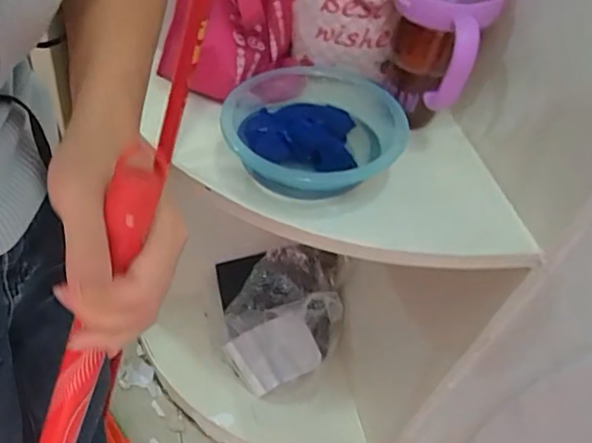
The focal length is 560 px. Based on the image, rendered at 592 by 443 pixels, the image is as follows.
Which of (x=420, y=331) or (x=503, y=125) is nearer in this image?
(x=503, y=125)

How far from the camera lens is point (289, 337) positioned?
1.14m

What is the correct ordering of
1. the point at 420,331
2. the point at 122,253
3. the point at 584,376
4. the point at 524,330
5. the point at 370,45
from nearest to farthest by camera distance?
the point at 122,253, the point at 584,376, the point at 524,330, the point at 370,45, the point at 420,331

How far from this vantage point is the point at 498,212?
714mm

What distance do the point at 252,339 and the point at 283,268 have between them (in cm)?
16.2

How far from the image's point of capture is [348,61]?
0.80 metres

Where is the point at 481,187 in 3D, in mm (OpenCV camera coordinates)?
(207, -33, 740)

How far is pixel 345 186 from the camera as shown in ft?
2.12

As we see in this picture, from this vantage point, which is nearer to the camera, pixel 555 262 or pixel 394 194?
pixel 555 262

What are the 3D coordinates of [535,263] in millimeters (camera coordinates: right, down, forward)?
(247, 52, 678)

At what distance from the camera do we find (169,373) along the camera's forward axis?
1.15 metres

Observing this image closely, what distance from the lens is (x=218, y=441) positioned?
1.12 metres

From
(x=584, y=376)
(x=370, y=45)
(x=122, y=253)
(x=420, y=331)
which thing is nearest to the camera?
(x=122, y=253)

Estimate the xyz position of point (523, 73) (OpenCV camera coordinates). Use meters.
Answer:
(0.225, -0.148, 0.684)

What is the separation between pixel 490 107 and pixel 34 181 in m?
0.52

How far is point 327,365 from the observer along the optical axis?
1.21 metres

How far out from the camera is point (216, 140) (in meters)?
0.73

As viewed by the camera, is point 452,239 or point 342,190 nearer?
point 342,190

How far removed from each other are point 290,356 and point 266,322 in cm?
8.4

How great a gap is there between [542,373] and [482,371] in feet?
0.34

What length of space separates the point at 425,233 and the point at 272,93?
0.892 feet

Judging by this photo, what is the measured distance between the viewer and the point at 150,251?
0.834 feet

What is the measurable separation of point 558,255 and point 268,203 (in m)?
0.30
